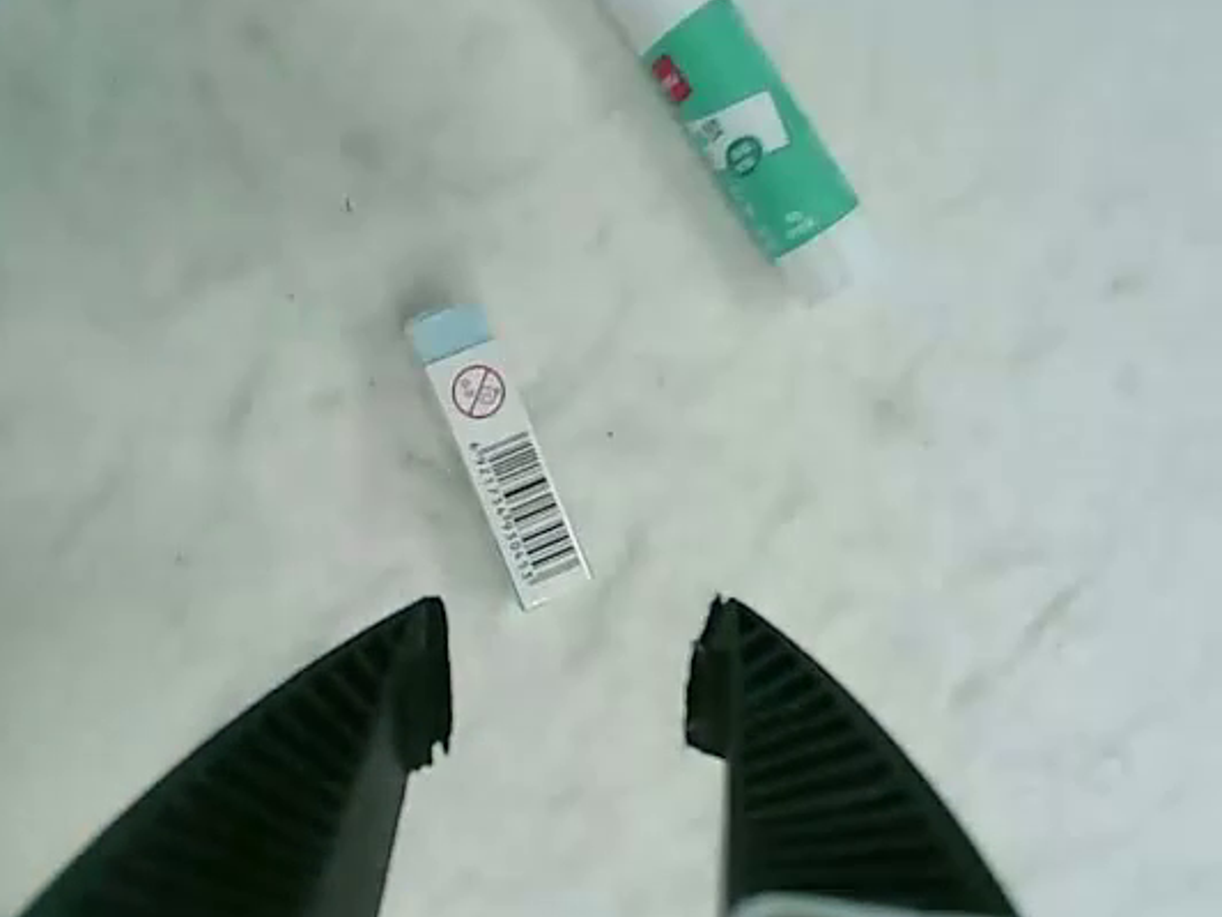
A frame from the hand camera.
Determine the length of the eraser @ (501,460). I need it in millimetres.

59 mm.

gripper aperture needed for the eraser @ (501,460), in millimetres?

15 mm.

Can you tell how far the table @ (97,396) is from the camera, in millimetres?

199 mm.

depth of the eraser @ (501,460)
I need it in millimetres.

198 mm.

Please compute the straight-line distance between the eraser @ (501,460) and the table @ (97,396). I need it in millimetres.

78 mm.

